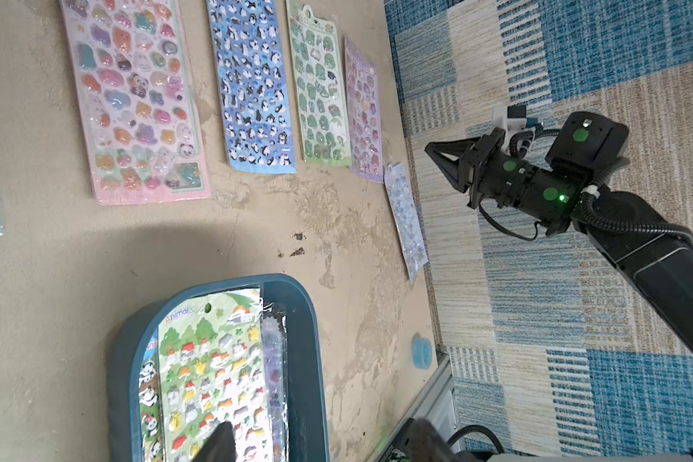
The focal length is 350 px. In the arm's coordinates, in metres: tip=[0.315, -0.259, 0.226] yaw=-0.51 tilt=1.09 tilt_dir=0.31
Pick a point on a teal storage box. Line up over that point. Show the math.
Teal storage box: at (281, 289)
Where the gripper would land: (65, 373)
Gap right in the picture ~ 0.139 m
Gap up in the picture ~ 0.056 m
Picture right, in the arm's axes = (cos(yaw), sin(yaw)) = (cos(-0.51), sin(-0.51)) = (0.873, -0.488)
Picture up, in the arm's axes = (-sin(yaw), cos(yaw)) = (0.488, 0.873)
Move = gap right * picture right + gap up * picture up = 0.139 * (0.873, -0.488) + 0.056 * (0.488, 0.873) = (0.149, -0.019) m
Goal = tip + move = (0.315, -0.259) + (0.149, -0.019) = (0.464, -0.278) m
Distance to move = sqrt(0.149**2 + (-0.019)**2) = 0.150 m
Already lined up (within 0.02 m)? 0.150 >= 0.02, so no
